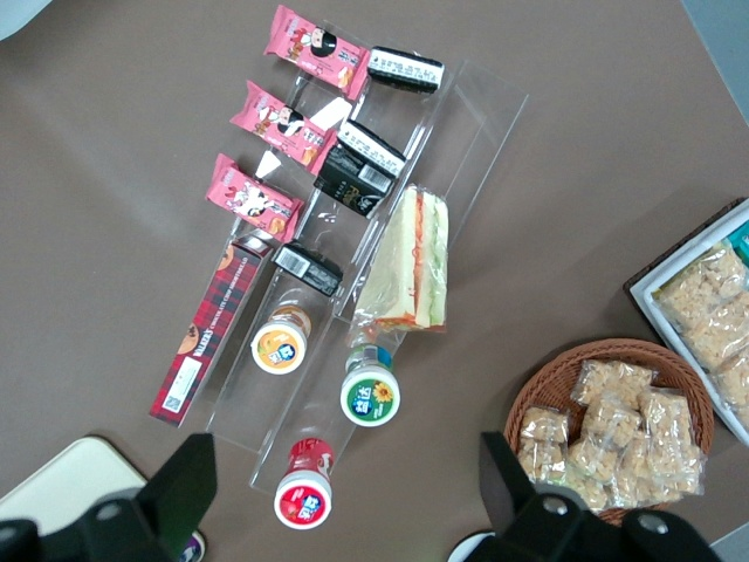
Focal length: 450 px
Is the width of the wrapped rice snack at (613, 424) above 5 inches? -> No
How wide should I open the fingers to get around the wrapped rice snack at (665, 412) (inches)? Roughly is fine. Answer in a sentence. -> The wrapped rice snack at (665, 412) has a width of 3 inches.
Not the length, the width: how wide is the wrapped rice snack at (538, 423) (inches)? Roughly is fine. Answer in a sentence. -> Edge to edge, the wrapped rice snack at (538, 423) spans 2 inches.
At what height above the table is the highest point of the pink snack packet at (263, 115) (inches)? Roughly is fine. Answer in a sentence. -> The top of the pink snack packet at (263, 115) is 3 inches above the table.
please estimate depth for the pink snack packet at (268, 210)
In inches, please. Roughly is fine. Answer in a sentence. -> From the viewpoint of this photo, the pink snack packet at (268, 210) is 21 inches away.
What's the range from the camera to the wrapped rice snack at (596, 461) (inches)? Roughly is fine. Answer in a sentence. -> Looking through the camera, the wrapped rice snack at (596, 461) is about 24 inches away.
